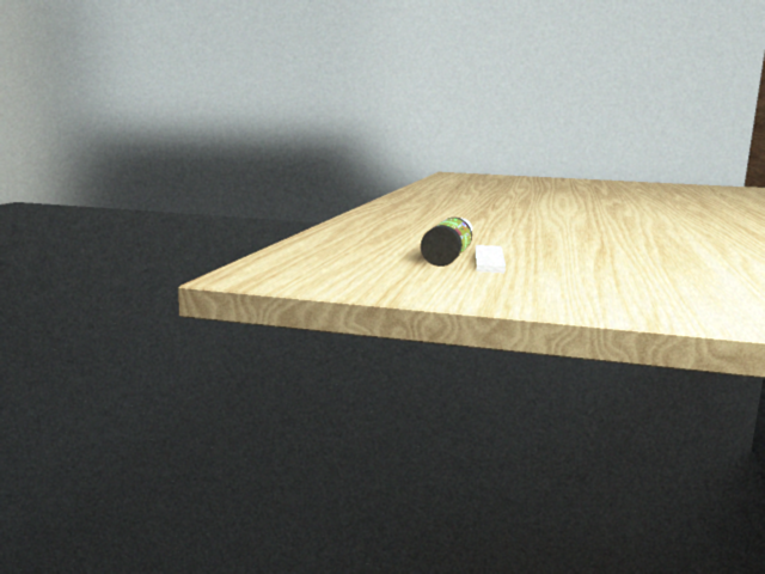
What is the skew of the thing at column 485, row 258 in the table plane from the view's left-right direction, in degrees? 83
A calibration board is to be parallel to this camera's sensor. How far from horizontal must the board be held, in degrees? 76
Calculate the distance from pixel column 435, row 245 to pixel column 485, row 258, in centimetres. 5.8
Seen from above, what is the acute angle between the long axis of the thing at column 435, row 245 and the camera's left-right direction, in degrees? 73
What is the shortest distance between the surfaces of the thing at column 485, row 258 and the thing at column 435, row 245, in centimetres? 0.8
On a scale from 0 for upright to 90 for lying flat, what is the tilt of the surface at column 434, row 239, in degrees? 0
